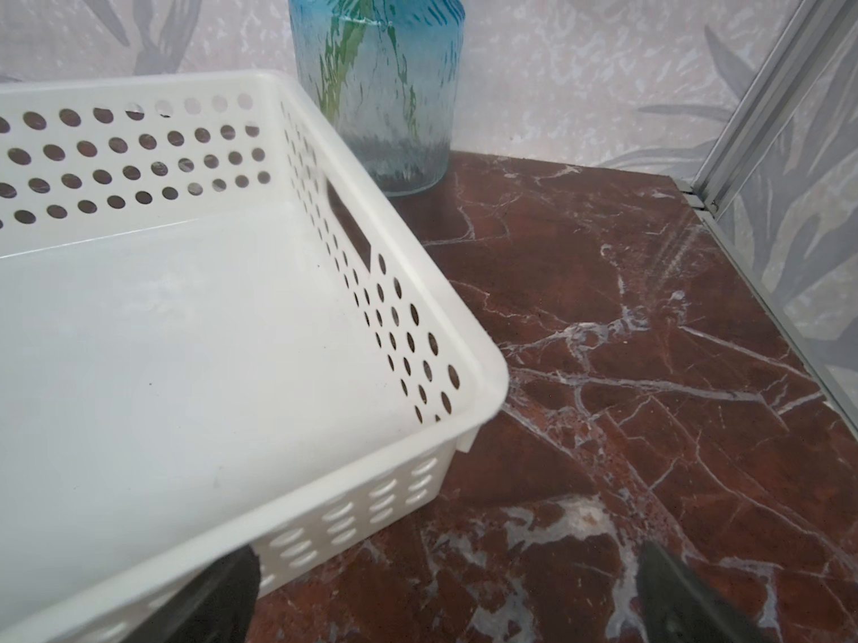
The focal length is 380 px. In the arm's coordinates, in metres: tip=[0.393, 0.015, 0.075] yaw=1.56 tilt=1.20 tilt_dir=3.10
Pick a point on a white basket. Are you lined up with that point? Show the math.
White basket: pixel (187, 359)
Spot straight below the gripper: (429, 611)
Gap right in the image ~ -0.131 m
Gap up in the image ~ 0.099 m
Image right, in the arm's axes = (cos(yaw), sin(yaw)) = (cos(1.56), sin(1.56)) = (0.011, 1.000)
Image up, in the arm's axes = (-sin(yaw), cos(yaw)) = (-1.000, 0.011)
Move = gap right * image right + gap up * image up = -0.131 * (0.011, 1.000) + 0.099 * (-1.000, 0.011) = (-0.100, -0.130) m
Target = tip + move = (0.393, 0.015) + (-0.100, -0.130) = (0.293, -0.115) m
Length of the move = sqrt((-0.100)**2 + (-0.130)**2) = 0.164 m
Lined up (within 0.02 m)? 0.164 >= 0.02, so no
